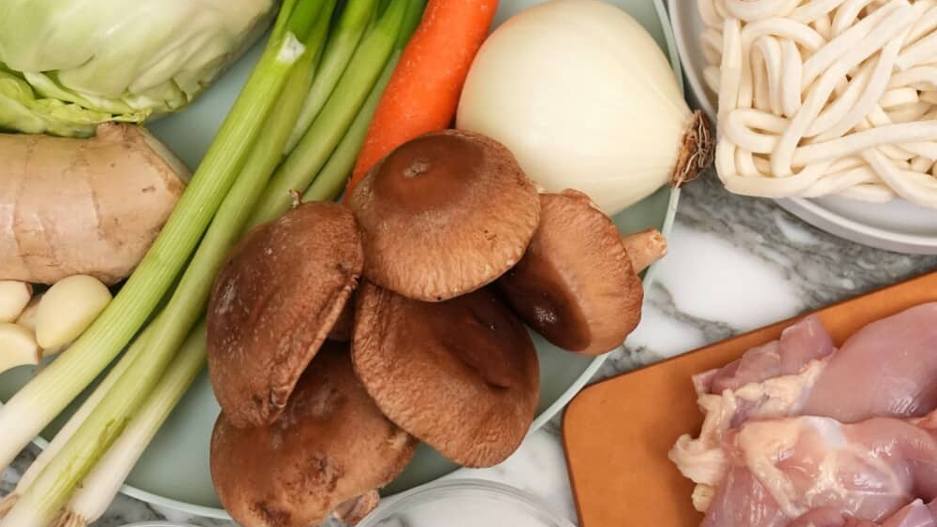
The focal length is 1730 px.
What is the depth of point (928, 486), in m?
0.59
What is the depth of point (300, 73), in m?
0.60
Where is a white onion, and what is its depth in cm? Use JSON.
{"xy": [584, 104], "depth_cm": 57.8}
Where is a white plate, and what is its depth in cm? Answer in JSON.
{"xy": [686, 19], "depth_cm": 64.1}
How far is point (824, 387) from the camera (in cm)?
59.8
